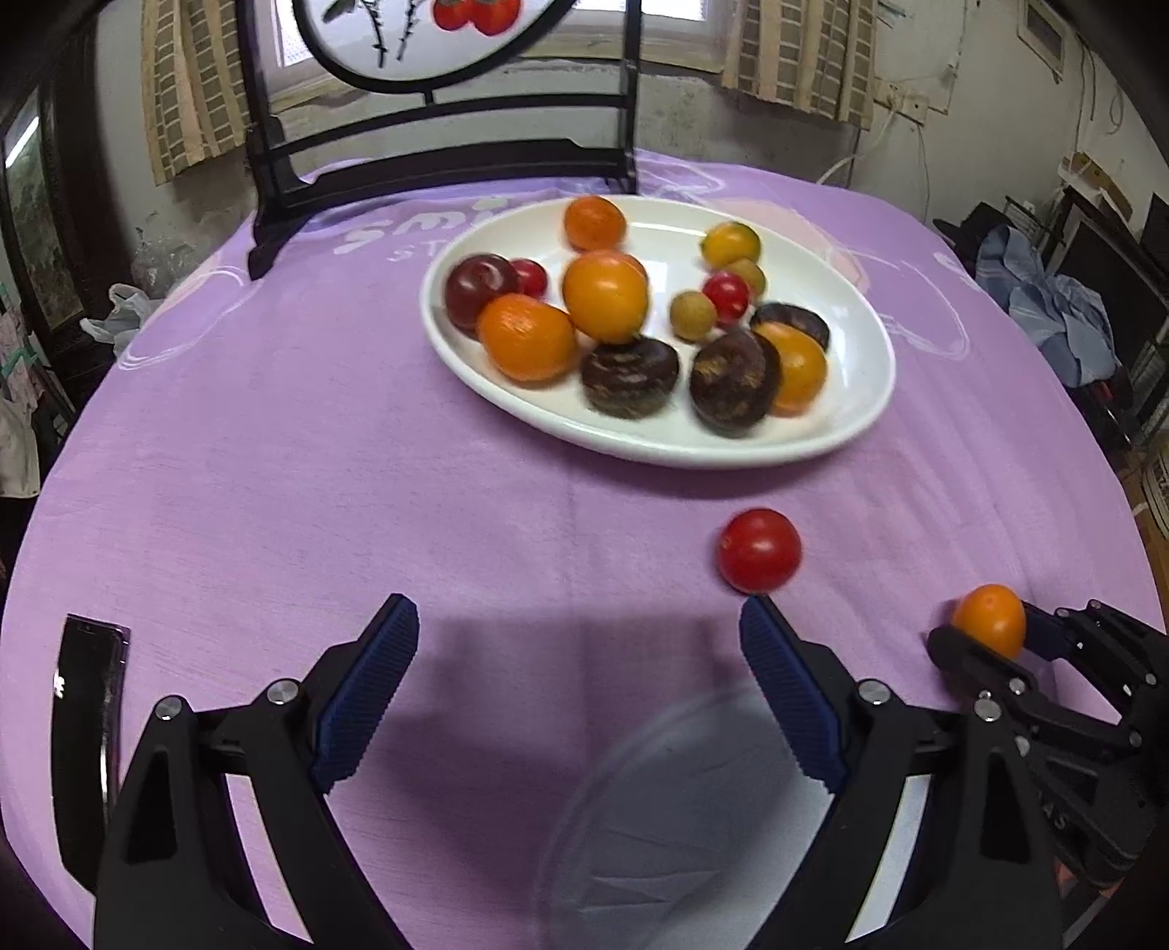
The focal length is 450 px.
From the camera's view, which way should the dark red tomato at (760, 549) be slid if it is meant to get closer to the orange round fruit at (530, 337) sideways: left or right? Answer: Left
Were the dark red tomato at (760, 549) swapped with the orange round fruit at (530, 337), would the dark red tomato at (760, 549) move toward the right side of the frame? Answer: No
